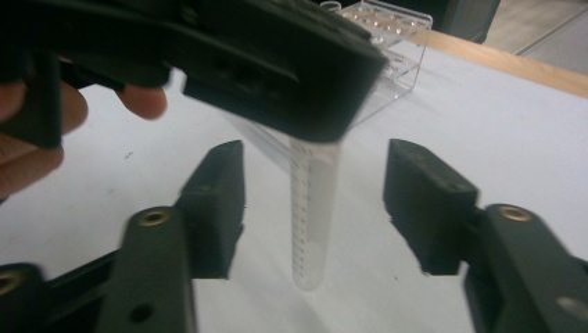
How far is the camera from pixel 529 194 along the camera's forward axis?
215 mm

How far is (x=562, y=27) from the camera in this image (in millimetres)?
2009

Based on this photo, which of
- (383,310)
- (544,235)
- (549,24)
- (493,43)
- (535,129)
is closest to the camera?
(544,235)

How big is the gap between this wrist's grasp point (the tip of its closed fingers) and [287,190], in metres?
0.116

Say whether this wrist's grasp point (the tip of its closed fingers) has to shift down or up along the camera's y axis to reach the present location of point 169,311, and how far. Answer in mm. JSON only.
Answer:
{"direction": "down", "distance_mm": 17}

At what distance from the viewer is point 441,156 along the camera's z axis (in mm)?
246

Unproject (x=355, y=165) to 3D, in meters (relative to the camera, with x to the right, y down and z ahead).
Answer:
(0.050, 0.000, 0.242)

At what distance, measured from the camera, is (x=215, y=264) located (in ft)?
0.263

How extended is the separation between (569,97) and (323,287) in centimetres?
31.2

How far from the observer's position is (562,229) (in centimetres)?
19.4

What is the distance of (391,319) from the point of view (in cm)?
16.1

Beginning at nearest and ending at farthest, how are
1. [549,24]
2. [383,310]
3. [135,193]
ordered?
[383,310] → [135,193] → [549,24]

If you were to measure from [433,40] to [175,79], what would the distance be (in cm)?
36.6

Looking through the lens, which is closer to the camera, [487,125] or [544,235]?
[544,235]

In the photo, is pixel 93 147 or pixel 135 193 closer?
pixel 135 193

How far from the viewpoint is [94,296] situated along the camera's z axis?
0.061m

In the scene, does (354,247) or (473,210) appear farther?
(354,247)

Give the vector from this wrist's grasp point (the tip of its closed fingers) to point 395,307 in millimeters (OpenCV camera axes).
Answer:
(47, 71, 53)

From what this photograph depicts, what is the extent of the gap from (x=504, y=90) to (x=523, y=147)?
9.1 centimetres

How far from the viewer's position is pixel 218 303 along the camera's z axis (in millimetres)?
171

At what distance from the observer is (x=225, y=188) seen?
83mm

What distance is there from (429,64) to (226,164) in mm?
340

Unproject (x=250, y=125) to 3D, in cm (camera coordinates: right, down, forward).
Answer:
(-4.1, -3.9, 28.5)

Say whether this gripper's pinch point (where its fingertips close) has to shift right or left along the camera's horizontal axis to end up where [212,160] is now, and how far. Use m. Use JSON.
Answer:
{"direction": "left", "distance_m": 0.034}

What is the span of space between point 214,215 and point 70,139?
28.2cm

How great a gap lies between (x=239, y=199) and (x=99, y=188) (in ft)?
0.637

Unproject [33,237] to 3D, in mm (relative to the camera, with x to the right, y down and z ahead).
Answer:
(-178, 49, 205)
